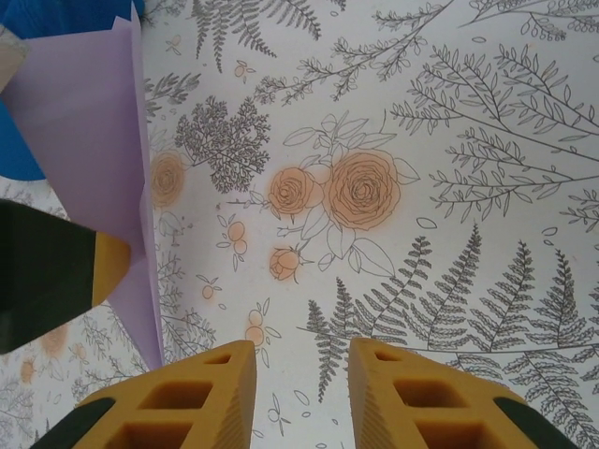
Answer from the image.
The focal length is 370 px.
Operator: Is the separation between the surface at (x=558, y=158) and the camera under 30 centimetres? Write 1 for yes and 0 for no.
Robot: 1
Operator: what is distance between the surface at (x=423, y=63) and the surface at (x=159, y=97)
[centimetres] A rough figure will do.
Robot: 19
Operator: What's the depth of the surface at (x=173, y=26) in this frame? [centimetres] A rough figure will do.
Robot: 27
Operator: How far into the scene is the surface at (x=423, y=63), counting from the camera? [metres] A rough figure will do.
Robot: 0.17
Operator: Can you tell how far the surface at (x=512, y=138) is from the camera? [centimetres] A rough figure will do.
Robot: 15
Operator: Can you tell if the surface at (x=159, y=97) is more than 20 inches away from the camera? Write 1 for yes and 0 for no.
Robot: 0
